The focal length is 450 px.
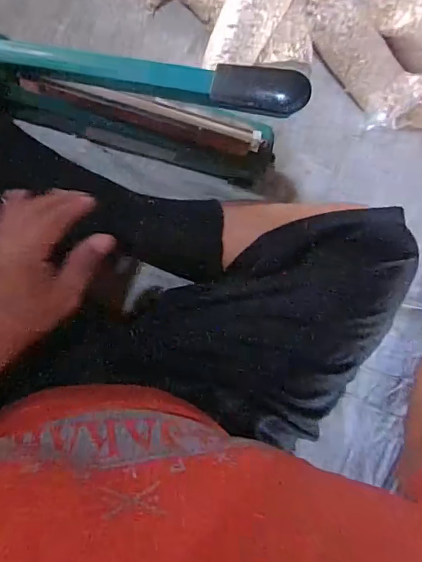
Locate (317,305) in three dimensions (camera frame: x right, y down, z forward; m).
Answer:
(0.128, 0.026, 0.585)

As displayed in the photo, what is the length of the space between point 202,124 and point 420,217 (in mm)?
391

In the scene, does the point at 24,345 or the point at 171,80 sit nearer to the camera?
the point at 24,345

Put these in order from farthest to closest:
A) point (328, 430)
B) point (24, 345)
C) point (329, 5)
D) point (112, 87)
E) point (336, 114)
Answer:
point (328, 430) → point (336, 114) → point (329, 5) → point (112, 87) → point (24, 345)

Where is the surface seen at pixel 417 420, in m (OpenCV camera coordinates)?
(0.211, 0.141, 0.520)

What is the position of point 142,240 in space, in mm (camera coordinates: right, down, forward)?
(-100, -61, 628)

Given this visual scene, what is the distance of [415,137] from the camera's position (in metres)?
0.71

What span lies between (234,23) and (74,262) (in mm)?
412

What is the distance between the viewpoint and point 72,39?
1.939 ft

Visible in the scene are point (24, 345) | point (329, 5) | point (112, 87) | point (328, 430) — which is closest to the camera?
point (24, 345)

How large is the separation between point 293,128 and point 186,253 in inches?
10.15

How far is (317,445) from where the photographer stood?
29.58 inches

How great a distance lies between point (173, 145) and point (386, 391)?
1.638ft

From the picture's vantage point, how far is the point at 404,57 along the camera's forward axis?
0.66 m

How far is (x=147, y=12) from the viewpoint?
1.991 ft

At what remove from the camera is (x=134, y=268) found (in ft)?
2.07

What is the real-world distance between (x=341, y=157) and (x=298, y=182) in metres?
0.08

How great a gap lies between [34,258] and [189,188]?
1.064ft

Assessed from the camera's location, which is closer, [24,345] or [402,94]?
[24,345]

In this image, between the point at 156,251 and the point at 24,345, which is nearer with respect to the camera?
the point at 24,345

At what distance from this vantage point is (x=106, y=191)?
2.008ft

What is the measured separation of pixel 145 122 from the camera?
59.2cm

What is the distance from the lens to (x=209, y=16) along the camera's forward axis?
612 mm
